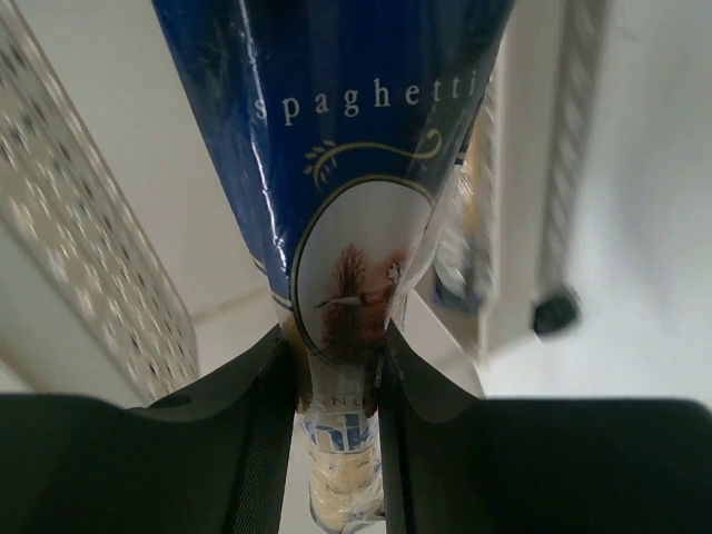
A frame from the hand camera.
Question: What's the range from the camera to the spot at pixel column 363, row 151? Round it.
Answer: The depth is 8 cm.

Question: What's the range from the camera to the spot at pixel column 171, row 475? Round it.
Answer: The depth is 5 cm.

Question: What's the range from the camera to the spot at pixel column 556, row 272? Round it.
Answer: The depth is 31 cm.

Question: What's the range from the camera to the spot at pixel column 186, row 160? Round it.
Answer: The depth is 54 cm.

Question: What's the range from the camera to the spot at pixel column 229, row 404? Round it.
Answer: The depth is 7 cm.

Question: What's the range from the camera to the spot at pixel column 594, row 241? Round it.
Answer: The depth is 29 cm.

